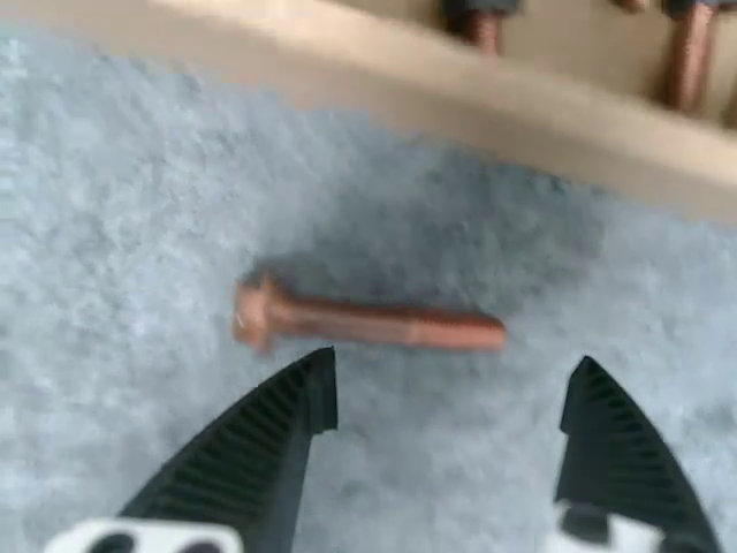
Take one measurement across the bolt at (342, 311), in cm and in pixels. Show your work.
True size ≈ 6.1 cm
Edge pixels: (235, 313), (455, 310)
Size in the image = √((455 − 235)² + (313 − 310)²) = 220 px
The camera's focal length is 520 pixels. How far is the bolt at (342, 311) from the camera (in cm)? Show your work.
Depth = focal length × true size ÷ size in the image = 520 × 6.1 ÷ 220 = 14.4 cm
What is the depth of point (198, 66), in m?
0.122
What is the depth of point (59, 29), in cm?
11.6
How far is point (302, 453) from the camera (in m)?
0.102
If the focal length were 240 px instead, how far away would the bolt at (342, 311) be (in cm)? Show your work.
Depth = focal length × true size ÷ size in the image = 240 × 6.1 ÷ 220 = 6.7 cm
